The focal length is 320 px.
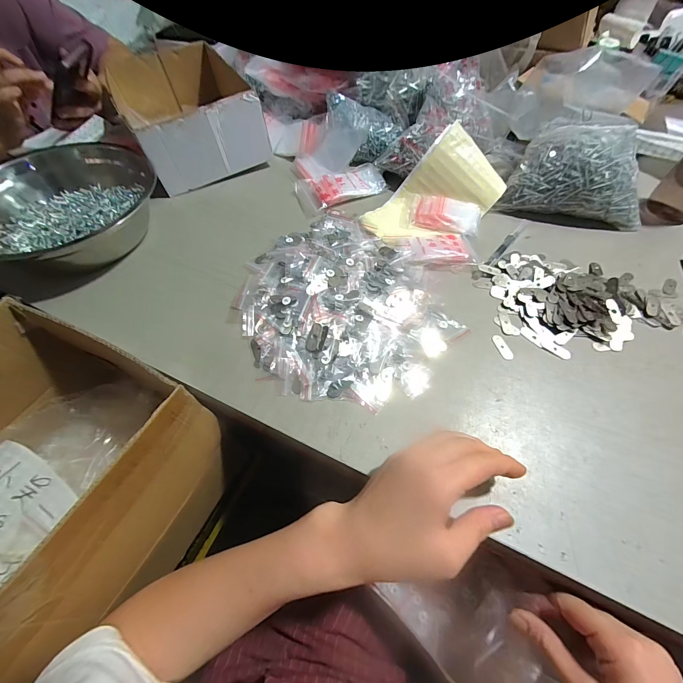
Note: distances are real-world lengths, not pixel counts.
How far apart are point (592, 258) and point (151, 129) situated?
2.090ft

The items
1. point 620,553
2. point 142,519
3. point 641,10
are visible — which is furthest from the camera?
point 641,10

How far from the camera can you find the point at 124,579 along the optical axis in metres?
0.303

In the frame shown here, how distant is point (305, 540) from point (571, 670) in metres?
0.218

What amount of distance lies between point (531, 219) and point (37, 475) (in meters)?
0.748

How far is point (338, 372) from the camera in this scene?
1.122 ft

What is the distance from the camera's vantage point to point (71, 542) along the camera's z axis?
24.1 centimetres

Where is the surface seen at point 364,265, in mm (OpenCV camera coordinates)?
(29, -97, 406)

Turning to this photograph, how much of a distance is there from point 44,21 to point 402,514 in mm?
1039

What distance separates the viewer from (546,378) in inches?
13.63

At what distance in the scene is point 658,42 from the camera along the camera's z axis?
20.43 inches

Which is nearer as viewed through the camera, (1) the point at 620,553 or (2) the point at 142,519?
(1) the point at 620,553

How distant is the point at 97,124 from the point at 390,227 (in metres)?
0.543

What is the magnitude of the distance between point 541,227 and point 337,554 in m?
0.506

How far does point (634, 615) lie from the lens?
249mm

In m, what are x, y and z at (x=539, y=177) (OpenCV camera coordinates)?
(0.284, -0.235, 0.458)

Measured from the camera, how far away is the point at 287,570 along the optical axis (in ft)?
0.755

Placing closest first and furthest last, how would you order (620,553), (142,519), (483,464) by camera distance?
(483,464) < (620,553) < (142,519)

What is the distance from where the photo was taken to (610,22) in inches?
24.50

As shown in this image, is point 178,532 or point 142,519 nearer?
point 142,519

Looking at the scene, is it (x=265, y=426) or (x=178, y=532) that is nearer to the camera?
(x=265, y=426)

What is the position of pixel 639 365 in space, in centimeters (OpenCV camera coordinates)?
(33.2, 2.7, 35.5)

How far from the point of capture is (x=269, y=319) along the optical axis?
37.0 cm
